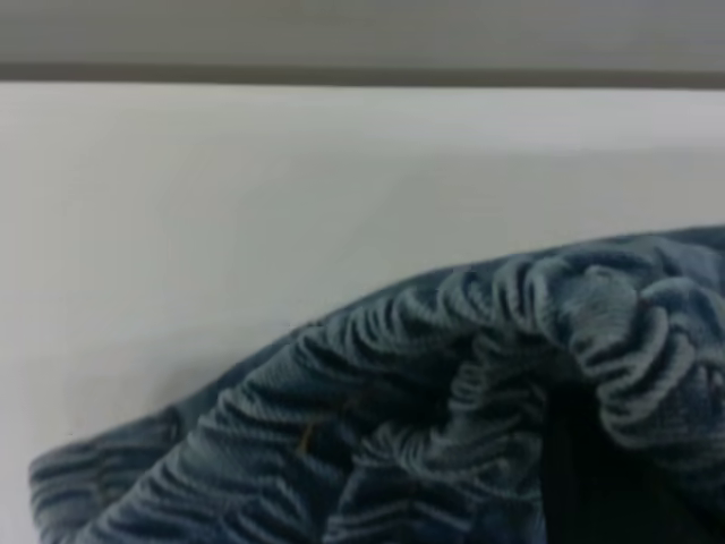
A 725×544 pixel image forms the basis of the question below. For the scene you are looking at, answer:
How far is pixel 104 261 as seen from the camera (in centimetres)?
24.1

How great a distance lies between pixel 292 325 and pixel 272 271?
0.070 feet

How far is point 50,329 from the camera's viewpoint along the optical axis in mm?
231

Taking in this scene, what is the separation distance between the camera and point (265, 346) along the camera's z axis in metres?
0.241

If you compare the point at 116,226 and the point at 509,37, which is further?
the point at 509,37

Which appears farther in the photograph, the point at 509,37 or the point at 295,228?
the point at 509,37

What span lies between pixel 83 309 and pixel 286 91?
0.111m

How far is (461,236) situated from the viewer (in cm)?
26.5

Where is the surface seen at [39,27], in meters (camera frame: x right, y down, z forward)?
(-0.132, -0.101, 0.280)

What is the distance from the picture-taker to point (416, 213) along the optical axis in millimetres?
264

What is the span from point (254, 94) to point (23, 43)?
0.093m

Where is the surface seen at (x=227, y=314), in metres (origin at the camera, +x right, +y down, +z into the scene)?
(-0.050, 0.012, 0.242)

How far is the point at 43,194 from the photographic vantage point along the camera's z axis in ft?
0.799

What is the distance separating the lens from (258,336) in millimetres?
241

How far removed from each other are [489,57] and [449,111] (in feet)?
0.142

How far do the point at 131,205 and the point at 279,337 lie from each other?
0.231 feet

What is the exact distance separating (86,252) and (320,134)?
95 millimetres

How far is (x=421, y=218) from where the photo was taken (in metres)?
0.264

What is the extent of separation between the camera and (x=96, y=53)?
0.276 metres

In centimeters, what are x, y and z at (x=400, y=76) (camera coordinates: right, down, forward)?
(1.3, -8.6, 29.3)
